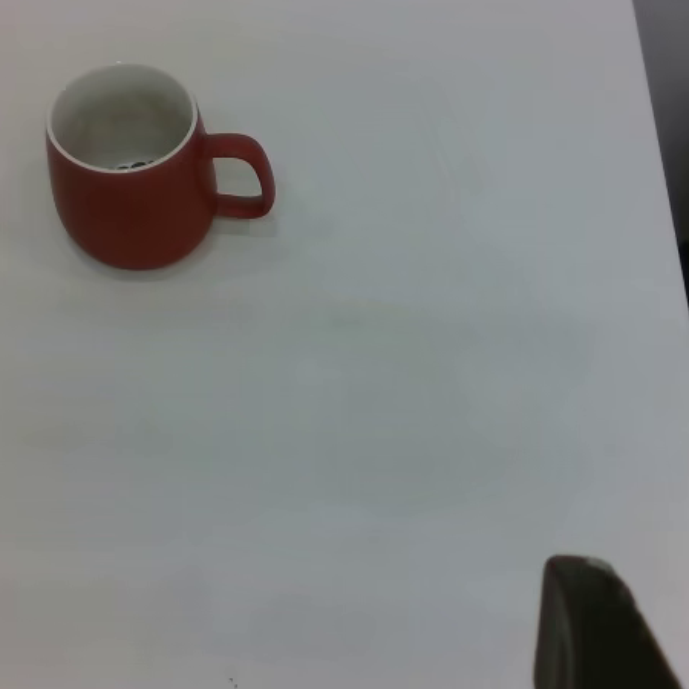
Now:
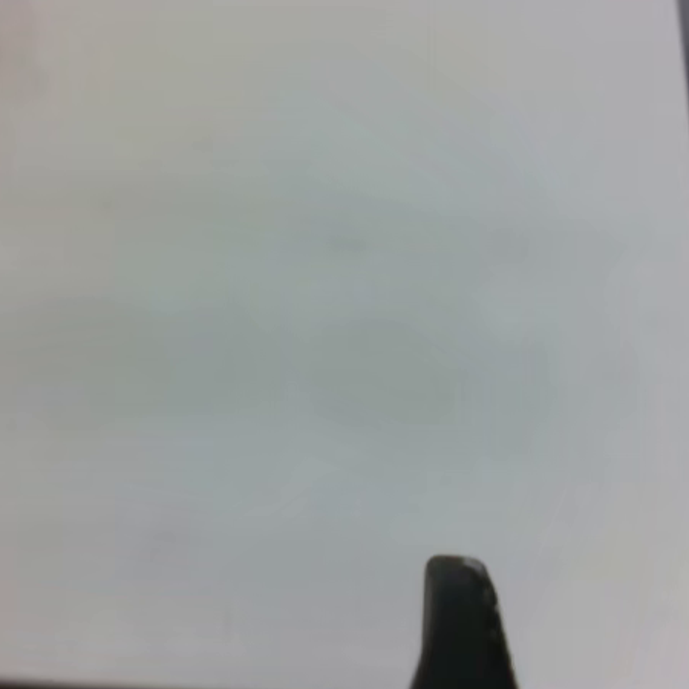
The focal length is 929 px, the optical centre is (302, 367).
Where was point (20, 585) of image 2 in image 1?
[24, 652]
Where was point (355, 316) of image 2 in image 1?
[352, 383]
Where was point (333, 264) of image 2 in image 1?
[329, 334]
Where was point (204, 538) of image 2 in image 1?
[206, 603]
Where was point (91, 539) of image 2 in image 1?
[94, 606]
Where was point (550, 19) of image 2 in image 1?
[531, 104]
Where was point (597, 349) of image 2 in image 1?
[588, 413]
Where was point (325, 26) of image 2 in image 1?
[319, 115]
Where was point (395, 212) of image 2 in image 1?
[389, 284]
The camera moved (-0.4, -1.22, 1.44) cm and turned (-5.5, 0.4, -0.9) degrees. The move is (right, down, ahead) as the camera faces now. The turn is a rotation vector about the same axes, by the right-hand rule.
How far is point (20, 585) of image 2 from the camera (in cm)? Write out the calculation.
In image 1: (24, 652)
Lens distortion: small
Without the rotation = (24, 652) rotated by (5.5, -0.4, 0.9) degrees = (20, 553)
Parallax in y = 553 − 585 = -32 px
Pixels from centre = 553 − 367 = 186 px
Depth = (focal length × move down − pixels from centre × move ahead) ÷ parallax = (929 × (-1.22) − 186 × 1.44) ÷ (-32) = (-1133.38 − 267.84) ÷ (-32) = -1401.22 ÷ (-32) = 43.8 cm
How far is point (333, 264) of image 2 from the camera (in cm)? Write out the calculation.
In image 1: (329, 334)
Lens distortion: small
Without the rotation = (329, 334) rotated by (5.5, -0.4, 0.9) degrees = (324, 245)
Parallax in y = 245 − 264 = -19 px
Pixels from centre = 245 − 367 = -122 px
Depth = (focal length × move down − pixels from centre × move ahead) ÷ parallax = (929 × (-1.22) − (-122) × 1.44) ÷ (-19) = (-1133.38 − (-175.68)) ÷ (-19) = -957.7 ÷ (-19) = 50.4 cm
